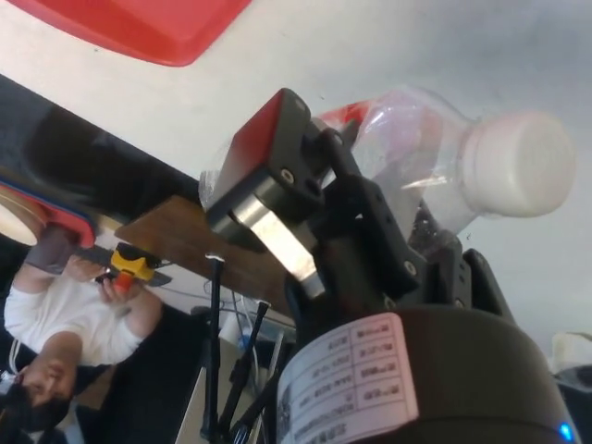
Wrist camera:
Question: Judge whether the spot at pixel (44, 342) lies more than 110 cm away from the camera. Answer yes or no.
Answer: Yes

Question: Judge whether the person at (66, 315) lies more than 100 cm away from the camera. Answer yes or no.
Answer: Yes

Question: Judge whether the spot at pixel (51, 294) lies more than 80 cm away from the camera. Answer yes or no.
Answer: Yes

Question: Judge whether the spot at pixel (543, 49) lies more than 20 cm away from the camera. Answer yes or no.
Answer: Yes

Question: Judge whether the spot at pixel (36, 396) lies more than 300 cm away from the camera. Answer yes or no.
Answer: No

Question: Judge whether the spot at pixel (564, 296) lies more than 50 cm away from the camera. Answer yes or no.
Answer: Yes

